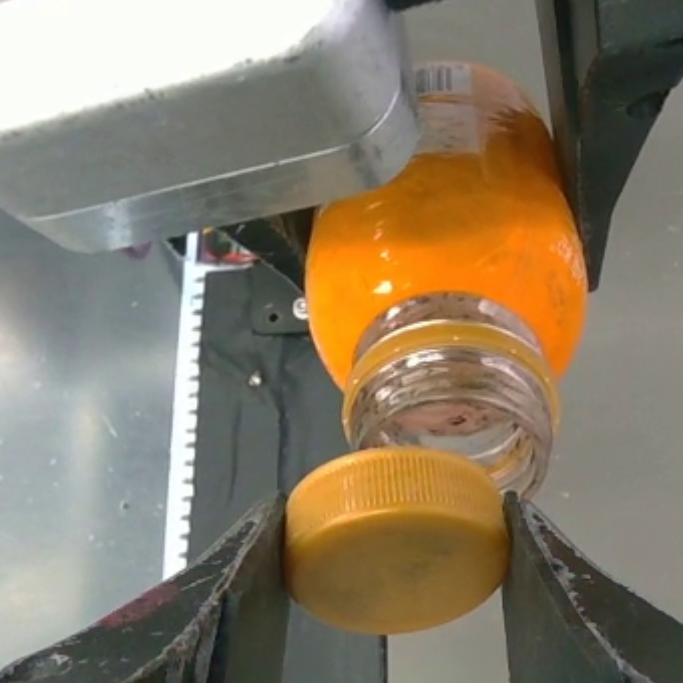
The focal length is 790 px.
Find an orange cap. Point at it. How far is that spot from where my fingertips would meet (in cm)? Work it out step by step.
Where the fingertips would meet: at (401, 515), depth: about 14.9 cm
Orange cap: at (396, 543), depth: about 12.3 cm
Ahead = object depth - fingertip depth = 12.3 - 14.9 = -2.6 cm
Right of the fingertips: about 0.0 cm
Down from the fingertips: about 0.1 cm
Total distance = sqrt(ahead^2 + right^2 + down^2) = sqrt((-2.6)^2 + 0.0^2 + 0.1^2) = 2.6 cm
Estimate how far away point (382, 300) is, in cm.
15.2
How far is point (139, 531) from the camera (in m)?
0.463
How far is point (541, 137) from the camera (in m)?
0.188
